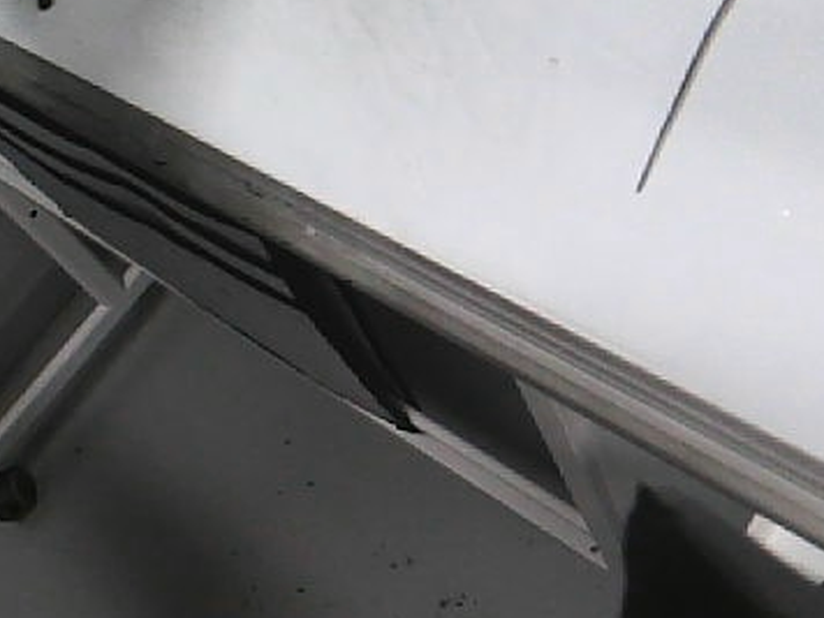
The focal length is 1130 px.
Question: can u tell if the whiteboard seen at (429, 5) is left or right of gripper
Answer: right

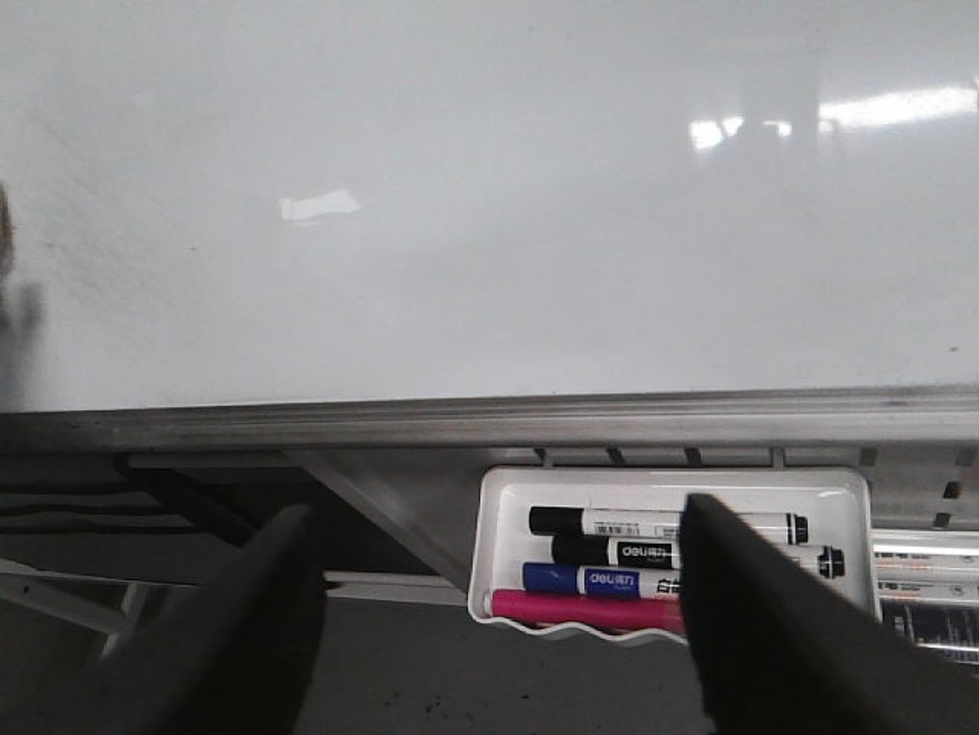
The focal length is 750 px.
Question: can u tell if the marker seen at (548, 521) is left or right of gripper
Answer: right

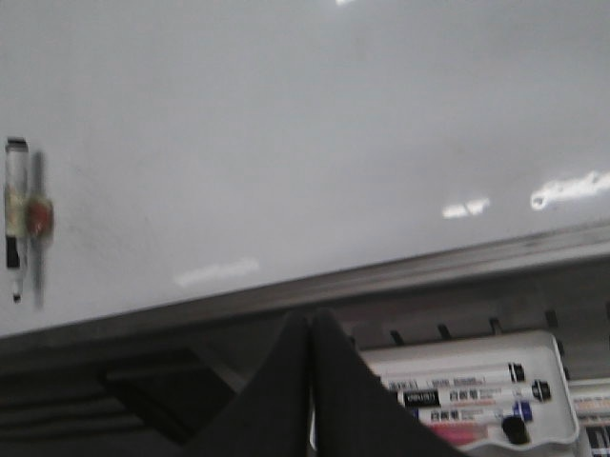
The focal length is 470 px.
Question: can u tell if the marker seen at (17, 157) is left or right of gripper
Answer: left

